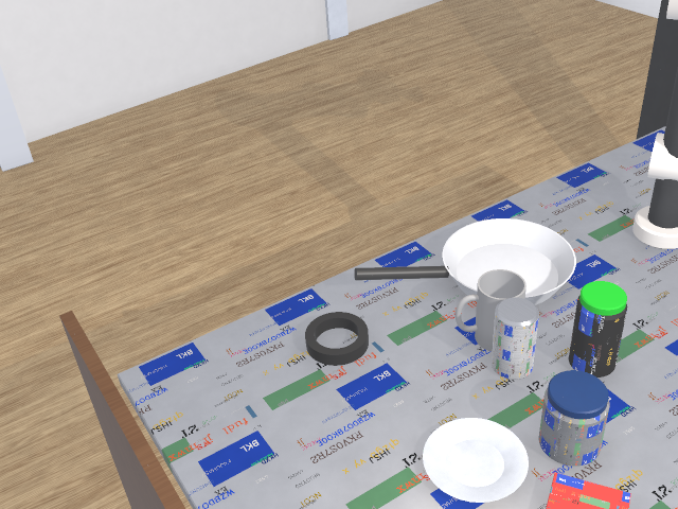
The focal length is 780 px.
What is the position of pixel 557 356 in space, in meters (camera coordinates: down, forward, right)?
(0.167, 1.277, 0.358)

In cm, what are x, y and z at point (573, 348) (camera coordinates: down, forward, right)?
(14.8, 122.8, 36.9)

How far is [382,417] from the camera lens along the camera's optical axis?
3.936 ft

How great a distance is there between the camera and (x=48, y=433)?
2.149 metres

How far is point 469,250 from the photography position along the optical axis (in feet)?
4.957

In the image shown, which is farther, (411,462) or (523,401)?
(523,401)

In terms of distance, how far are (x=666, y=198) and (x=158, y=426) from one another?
988 millimetres

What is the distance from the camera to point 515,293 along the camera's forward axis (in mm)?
1294

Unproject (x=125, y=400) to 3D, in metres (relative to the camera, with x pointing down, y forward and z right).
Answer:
(0.414, 2.227, -0.607)

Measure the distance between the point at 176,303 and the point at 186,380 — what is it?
1296 mm

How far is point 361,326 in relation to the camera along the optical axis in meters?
1.332

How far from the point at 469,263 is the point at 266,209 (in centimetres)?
158.7

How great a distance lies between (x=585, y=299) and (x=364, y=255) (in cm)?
156.0

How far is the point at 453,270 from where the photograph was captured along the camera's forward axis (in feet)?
4.765

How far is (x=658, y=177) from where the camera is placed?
1.427 meters

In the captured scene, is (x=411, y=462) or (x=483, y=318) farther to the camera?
(x=483, y=318)

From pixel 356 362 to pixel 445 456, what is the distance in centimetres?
24.0

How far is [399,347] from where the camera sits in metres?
1.319

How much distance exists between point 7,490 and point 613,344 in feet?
5.169

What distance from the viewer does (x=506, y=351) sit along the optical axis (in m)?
1.207
